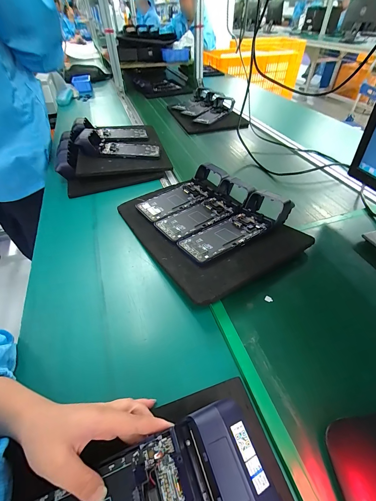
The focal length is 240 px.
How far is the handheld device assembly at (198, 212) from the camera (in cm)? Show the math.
Endpoints: (165, 237), (246, 186)
Real size ≈ 19.5 cm
Apparent size = sqrt((246 - 165)^2 + (237 - 186)^2) = 96 px
Depth = focal length * real size / apparent size = 240 * 19.5 / 96 = 48.8 cm
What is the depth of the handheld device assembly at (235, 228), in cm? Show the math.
Endpoints: (187, 254), (291, 200)
Real size ≈ 21.3 cm
Apparent size = sqrt((291 - 187)^2 + (254 - 200)^2) = 117 px
Depth = focal length * real size / apparent size = 240 * 21.3 / 117 = 43.7 cm
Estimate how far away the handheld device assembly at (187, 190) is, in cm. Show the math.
Endpoints: (144, 217), (223, 170)
Real size ≈ 20.7 cm
Apparent size = sqrt((223 - 144)^2 + (217 - 170)^2) = 92 px
Depth = focal length * real size / apparent size = 240 * 20.7 / 92 = 54.0 cm
